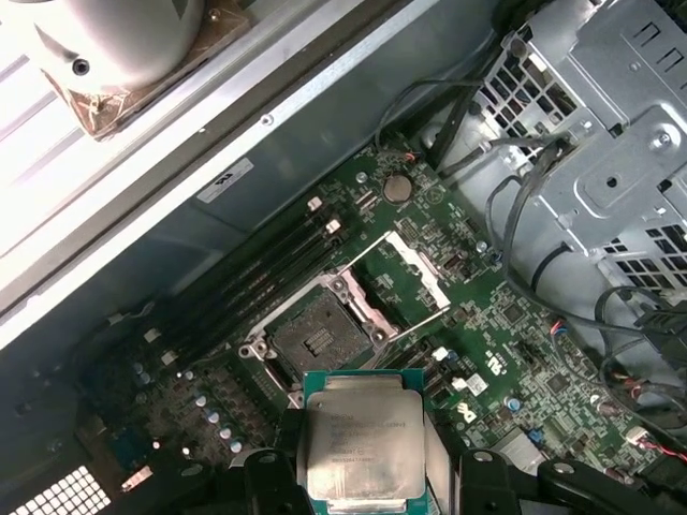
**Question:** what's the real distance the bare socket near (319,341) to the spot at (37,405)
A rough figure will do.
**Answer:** 17 cm

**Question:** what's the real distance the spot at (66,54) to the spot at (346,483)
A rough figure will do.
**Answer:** 34 cm

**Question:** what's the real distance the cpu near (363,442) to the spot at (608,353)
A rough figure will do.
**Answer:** 23 cm

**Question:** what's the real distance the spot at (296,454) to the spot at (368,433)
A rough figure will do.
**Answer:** 4 cm

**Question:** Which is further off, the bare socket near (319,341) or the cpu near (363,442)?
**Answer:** The bare socket

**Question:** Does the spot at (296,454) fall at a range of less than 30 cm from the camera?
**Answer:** Yes

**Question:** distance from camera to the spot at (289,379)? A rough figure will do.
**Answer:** 31 cm

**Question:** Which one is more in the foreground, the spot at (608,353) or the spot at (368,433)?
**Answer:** The spot at (368,433)

